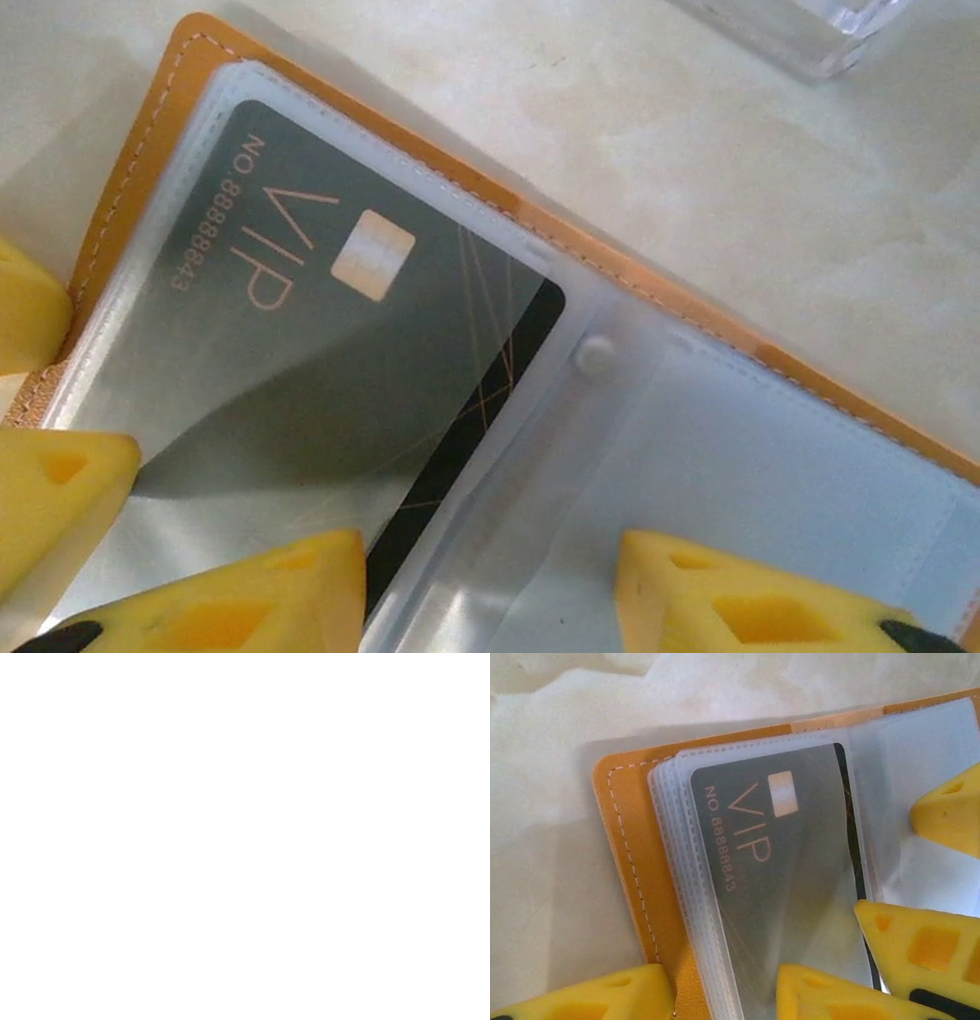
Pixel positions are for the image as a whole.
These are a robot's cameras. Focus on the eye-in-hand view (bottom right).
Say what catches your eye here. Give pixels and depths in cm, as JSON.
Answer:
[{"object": "small pale chip", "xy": [783, 793], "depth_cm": 9.7}, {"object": "VIP card", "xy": [784, 880], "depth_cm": 9.6}]

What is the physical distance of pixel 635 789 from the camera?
0.085 m

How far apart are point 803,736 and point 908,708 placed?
62 mm

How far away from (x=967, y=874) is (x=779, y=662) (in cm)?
10.8

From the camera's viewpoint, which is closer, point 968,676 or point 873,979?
point 873,979

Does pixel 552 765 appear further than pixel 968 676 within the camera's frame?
No

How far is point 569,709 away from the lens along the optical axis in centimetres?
8.2

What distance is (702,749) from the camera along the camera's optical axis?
0.281ft

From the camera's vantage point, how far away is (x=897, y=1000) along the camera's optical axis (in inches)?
2.80

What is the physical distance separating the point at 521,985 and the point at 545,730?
0.057m

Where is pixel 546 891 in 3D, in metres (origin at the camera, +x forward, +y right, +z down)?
(0.079, -0.042, 0.012)

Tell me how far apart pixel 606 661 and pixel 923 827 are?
0.363 ft

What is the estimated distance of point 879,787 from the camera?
11.9 cm

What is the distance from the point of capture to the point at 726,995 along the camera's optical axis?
8.8cm

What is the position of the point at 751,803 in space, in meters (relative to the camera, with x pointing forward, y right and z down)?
(0.091, 0.004, -0.008)

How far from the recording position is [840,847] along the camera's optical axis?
0.108 m

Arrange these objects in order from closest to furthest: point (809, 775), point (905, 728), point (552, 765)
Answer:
point (552, 765) → point (809, 775) → point (905, 728)

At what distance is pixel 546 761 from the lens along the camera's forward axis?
8.0 cm
